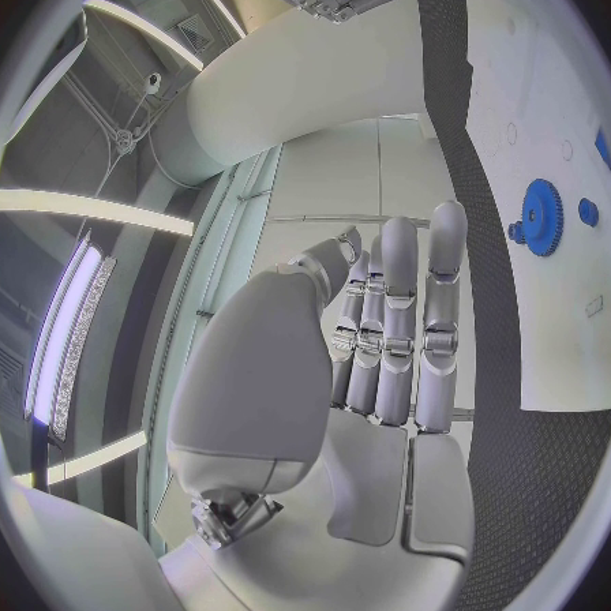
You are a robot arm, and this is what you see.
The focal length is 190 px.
point [371, 156] observed depth: 111.4 centimeters.
point [161, 205] to point [225, 134] straight line: 101.9 centimeters.
point [424, 205] depth estimate: 92.8 centimeters.
point [225, 134]/point [240, 251] farther from lens: Point [240, 251].
point [420, 139] distance from lens: 98.7 centimeters.
